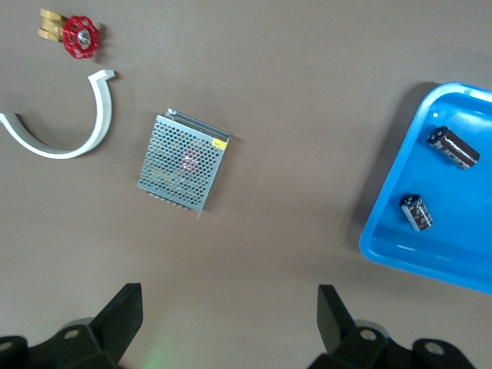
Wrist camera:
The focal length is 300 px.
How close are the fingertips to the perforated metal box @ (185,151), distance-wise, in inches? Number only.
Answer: 10.8
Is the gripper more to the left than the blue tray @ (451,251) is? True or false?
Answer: True.
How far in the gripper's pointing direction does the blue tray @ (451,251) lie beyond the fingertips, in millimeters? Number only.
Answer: 291
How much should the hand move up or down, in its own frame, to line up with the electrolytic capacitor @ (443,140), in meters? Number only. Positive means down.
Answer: -0.104
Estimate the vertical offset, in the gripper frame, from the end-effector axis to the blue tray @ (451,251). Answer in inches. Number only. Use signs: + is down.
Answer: 2.5
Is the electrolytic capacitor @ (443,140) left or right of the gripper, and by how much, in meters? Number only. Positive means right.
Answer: 0.261
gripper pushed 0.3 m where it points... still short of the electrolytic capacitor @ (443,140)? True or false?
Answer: False.
